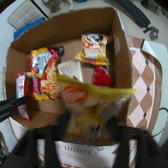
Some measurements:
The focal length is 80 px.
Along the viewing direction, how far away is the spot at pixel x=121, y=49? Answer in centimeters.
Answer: 11.8 cm, roughly.
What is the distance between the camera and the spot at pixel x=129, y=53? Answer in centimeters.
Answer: I'd estimate 9.1 cm.
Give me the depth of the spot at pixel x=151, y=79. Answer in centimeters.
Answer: Maybe 17.6 cm.
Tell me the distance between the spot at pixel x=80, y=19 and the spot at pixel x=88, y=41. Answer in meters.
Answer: Close to 0.061 m.
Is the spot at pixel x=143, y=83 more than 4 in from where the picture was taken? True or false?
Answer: True
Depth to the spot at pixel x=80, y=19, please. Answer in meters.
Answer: Estimated at 0.123 m.
